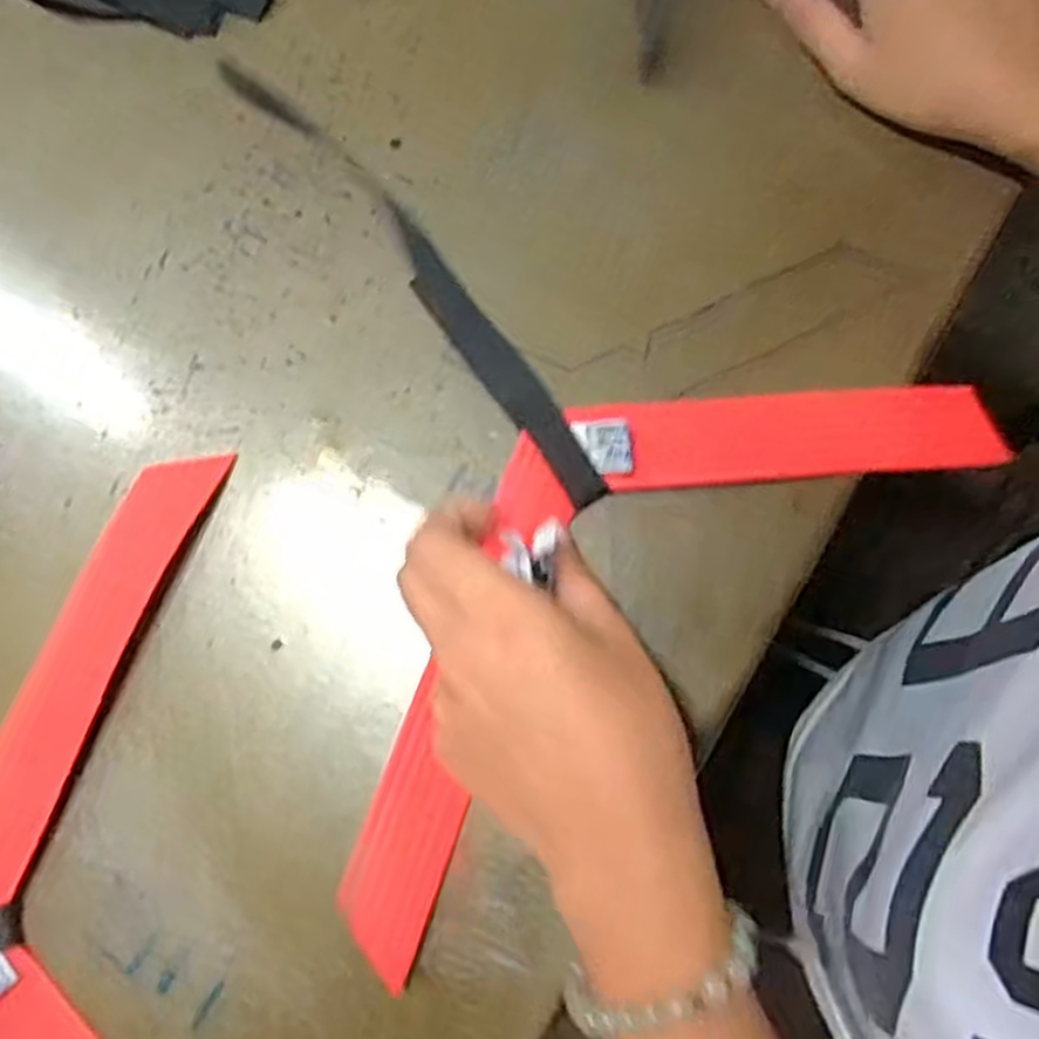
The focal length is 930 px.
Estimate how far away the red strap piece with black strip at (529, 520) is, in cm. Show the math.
Edge pixels: (390, 193), (390, 992)
True size ~ 32.2 cm
Size in the image = 992 - 193 = 799 px
Distance from the camera = focal length * true size / size in the image = 930 * 32.2 / 799 = 37.5 cm
